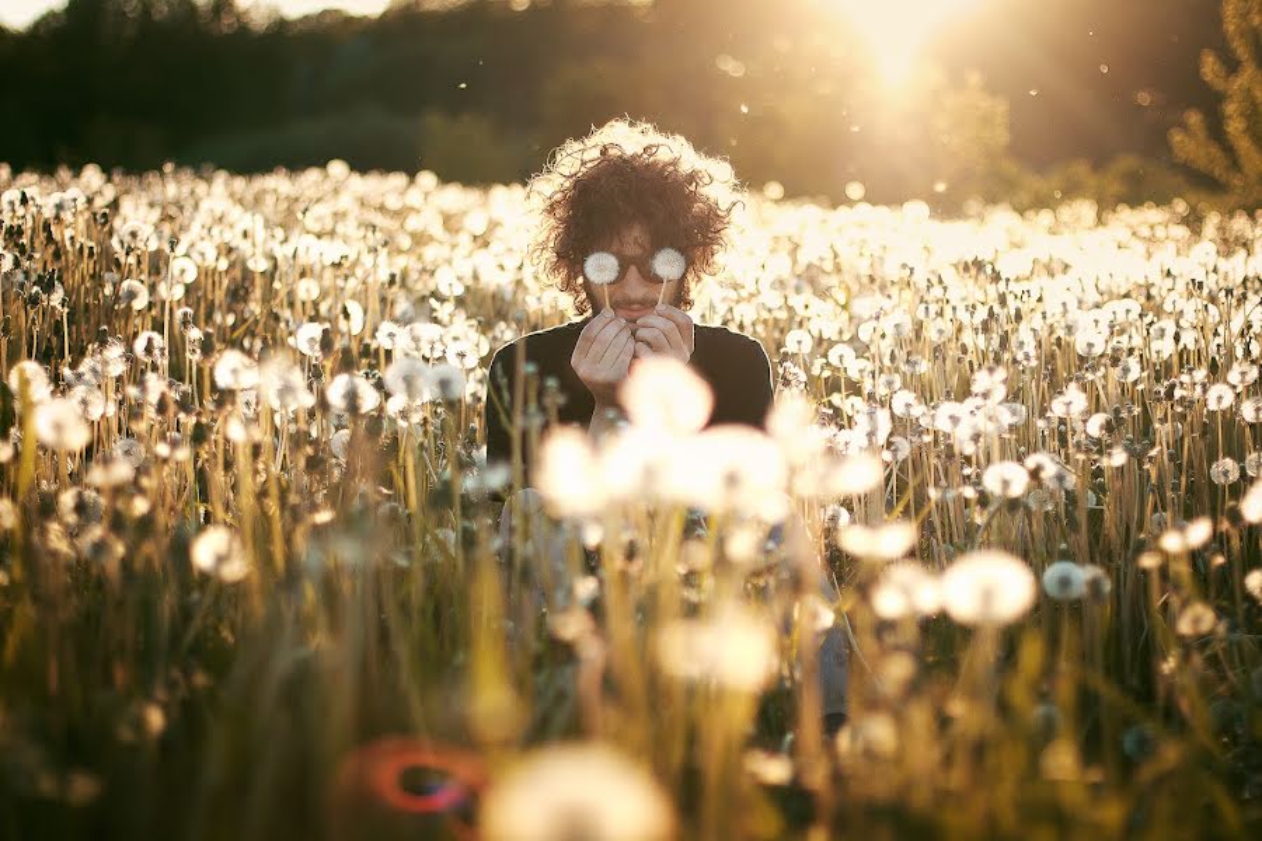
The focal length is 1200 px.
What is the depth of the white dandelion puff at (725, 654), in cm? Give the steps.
Opposite edges: (656, 652), (778, 651)
Real size ≈ 16.6 cm
Size in pixels = sqrt((778 - 656)^2 + (652 - 651)^2) = 122 px
Distance from the camera = focal length * real size / size in pixels = 1200 * 16.6 / 122 = 163.3 cm
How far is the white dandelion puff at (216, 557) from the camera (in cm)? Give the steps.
Opposite edges: (189, 553), (246, 553)
Real size ≈ 9.4 cm
Size in pixels = 246 - 189 = 57 px
Distance from the camera = focal length * real size / size in pixels = 1200 * 9.4 / 57 = 197.9 cm
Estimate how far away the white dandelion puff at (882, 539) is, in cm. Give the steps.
Opposite edges: (837, 542), (917, 537)
Real size ≈ 12.2 cm
Size in pixels = sqrt((917 - 837)^2 + (542 - 537)^2) = 80 px
Distance from the camera = focal length * real size / size in pixels = 1200 * 12.2 / 80 = 183.0 cm
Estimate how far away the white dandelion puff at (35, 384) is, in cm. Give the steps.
Opposite edges: (8, 382), (50, 382)
Real size ≈ 9.5 cm
Size in pixels = 50 - 8 = 42 px
Distance from the camera = focal length * real size / size in pixels = 1200 * 9.5 / 42 = 271.4 cm
